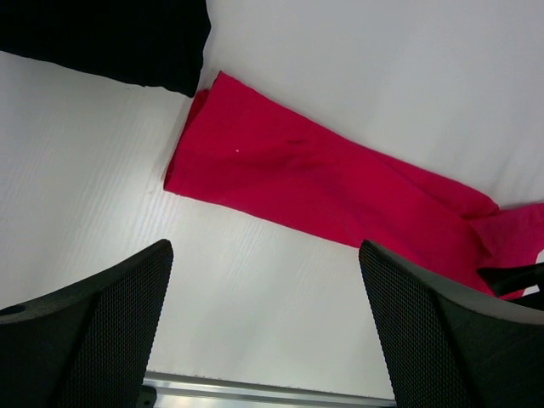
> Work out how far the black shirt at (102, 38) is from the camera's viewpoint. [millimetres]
242
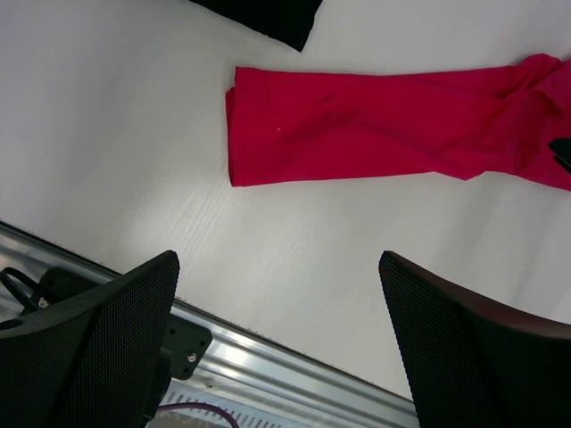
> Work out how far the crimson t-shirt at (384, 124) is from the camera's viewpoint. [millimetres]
437
